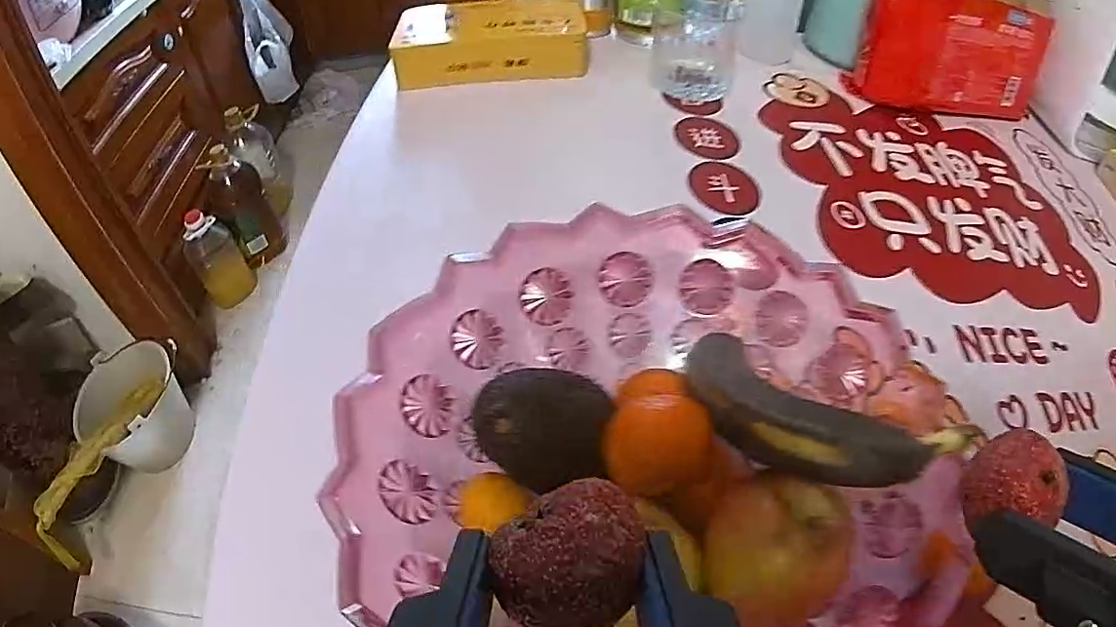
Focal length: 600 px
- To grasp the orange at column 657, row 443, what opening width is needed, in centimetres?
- Close to 4.2 cm.
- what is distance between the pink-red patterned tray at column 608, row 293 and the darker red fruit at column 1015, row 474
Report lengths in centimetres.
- I get 22.7 cm.
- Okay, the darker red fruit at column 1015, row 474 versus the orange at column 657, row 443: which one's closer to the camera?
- The darker red fruit, it seems.
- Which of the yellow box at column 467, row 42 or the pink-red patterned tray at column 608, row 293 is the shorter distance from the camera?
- The nearer one is the pink-red patterned tray.
